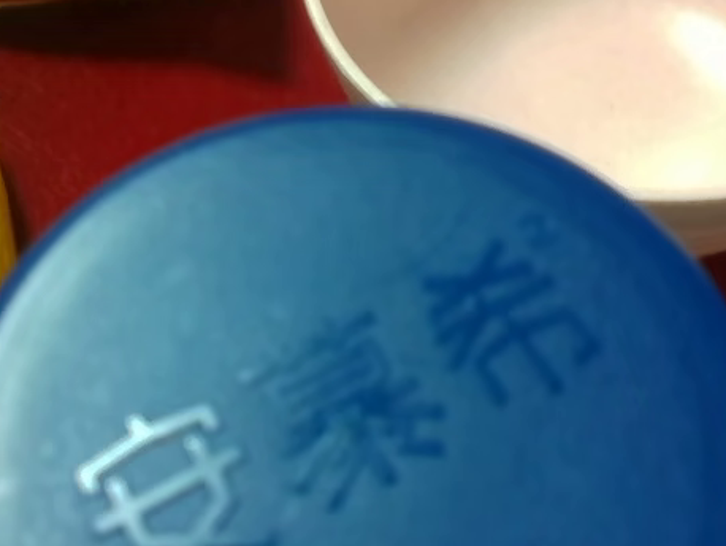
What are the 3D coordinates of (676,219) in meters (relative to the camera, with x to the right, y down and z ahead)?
(0.057, -0.010, 0.181)

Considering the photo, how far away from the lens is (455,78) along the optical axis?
0.264 metres

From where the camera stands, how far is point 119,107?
286mm

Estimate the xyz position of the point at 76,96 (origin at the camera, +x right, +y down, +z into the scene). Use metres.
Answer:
(-0.086, -0.053, 0.289)

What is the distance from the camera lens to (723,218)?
7.19 inches

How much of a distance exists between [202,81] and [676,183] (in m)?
0.136

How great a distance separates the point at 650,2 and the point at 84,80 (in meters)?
0.165

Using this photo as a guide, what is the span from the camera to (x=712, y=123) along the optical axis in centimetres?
25.6

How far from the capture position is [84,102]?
0.288 m

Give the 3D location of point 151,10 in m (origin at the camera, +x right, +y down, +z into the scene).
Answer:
(-0.066, -0.082, 0.303)

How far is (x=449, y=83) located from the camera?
263 mm

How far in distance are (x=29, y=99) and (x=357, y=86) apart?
14.1 centimetres

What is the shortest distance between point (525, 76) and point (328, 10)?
0.077 m

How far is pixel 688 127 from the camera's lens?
0.842 ft

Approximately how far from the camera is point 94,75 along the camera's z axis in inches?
11.51

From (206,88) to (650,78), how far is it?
0.409 ft

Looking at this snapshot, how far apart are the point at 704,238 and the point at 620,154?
0.217 ft

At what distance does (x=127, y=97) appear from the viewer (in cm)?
28.7
